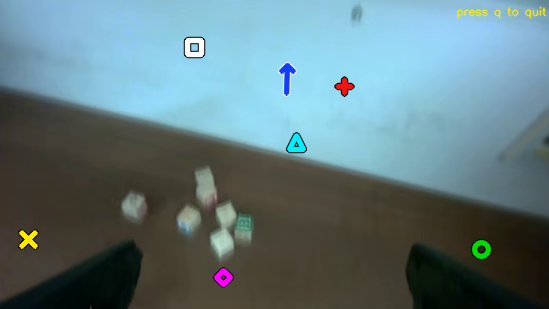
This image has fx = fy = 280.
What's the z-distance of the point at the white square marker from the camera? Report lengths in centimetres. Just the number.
51.9
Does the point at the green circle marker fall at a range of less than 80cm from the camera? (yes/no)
Yes.
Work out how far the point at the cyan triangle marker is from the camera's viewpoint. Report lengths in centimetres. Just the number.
63.0
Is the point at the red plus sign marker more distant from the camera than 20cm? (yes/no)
Yes.
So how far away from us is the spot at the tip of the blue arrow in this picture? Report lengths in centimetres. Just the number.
50.1
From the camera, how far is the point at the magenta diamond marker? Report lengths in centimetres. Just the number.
46.2
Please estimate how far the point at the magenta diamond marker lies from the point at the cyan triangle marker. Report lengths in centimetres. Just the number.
31.8
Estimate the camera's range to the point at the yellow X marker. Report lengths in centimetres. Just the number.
47.2
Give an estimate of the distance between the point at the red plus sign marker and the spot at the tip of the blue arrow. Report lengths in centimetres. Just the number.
10.9
